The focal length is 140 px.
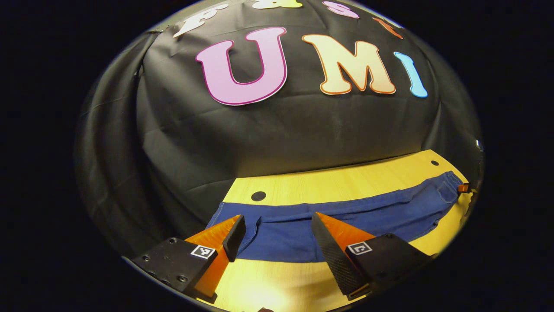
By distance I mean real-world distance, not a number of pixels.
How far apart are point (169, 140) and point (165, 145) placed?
0.044 m

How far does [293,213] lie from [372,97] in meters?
0.518

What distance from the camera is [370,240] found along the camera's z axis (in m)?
0.065

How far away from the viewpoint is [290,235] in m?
0.288

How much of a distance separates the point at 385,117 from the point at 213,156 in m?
0.721

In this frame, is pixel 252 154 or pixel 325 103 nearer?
pixel 325 103

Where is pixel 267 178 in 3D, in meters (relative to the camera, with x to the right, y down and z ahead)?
(-0.042, 0.096, 0.567)

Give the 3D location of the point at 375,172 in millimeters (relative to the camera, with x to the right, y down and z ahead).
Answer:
(394, 65, 454)

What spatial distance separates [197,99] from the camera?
0.384 meters

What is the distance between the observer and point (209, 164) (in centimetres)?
55.4

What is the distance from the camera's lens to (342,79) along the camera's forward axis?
1.123ft

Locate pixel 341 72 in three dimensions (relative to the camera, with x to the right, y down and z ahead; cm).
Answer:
(20.6, -31.2, 32.8)

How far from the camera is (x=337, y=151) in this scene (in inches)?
19.58

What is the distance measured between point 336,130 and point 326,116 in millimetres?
69

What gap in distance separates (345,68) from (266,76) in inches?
10.16

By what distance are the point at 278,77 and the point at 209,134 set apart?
1.096ft

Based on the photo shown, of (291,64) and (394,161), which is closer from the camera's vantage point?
(291,64)

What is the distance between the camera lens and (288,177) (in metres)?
0.548

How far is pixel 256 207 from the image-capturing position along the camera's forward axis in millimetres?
412

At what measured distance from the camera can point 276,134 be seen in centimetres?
46.7
